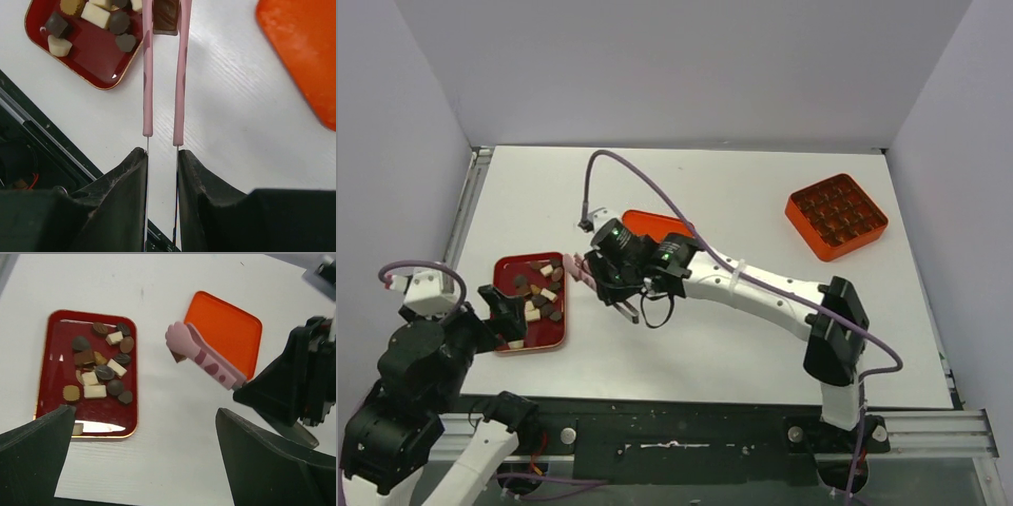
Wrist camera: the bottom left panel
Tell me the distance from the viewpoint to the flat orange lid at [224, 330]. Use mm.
approximately 576 mm
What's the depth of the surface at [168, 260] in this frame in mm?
approximately 608 mm
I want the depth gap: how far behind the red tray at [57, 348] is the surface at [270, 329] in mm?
approximately 195 mm
